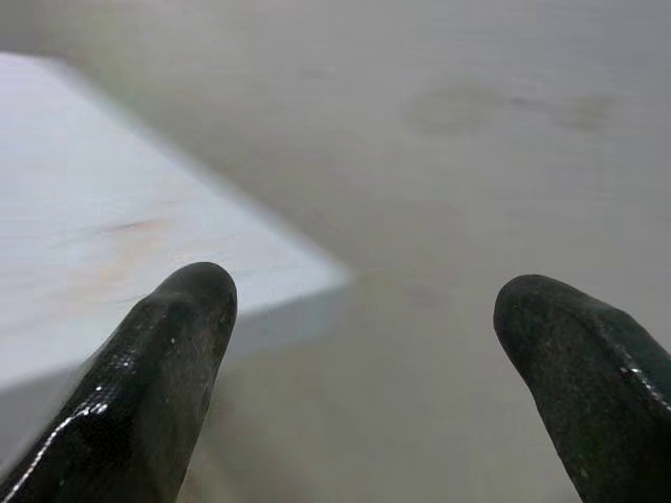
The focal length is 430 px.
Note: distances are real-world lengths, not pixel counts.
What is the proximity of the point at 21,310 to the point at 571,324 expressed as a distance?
0.745 ft

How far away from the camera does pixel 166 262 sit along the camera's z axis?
0.839 ft

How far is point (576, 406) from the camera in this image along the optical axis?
73 mm

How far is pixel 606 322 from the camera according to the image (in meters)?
0.07

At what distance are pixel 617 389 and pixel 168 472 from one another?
0.07m

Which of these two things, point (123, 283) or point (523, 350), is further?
point (123, 283)

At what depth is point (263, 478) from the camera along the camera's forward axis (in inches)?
31.93

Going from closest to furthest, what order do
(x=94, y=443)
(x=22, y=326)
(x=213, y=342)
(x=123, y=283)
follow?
(x=94, y=443)
(x=213, y=342)
(x=22, y=326)
(x=123, y=283)

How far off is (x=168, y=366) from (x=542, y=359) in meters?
0.07

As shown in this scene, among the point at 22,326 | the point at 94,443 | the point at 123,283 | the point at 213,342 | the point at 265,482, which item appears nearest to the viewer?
the point at 94,443

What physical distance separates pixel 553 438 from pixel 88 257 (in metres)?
0.25

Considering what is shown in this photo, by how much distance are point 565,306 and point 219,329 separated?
0.07 m

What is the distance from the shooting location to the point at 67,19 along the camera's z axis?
822 mm

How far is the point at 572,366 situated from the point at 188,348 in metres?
0.07

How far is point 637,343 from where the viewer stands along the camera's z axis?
67 mm

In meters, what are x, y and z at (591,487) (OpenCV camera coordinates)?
(0.041, 0.039, 0.069)

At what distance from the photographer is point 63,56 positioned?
834 mm

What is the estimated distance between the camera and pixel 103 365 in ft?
0.20

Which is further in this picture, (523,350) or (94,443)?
(523,350)

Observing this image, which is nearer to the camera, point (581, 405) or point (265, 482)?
point (581, 405)

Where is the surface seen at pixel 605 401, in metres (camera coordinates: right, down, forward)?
(0.041, 0.024, 0.066)

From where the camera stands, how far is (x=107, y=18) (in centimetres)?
79.5

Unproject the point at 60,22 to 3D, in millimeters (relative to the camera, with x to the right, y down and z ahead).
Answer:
(-542, -445, 826)
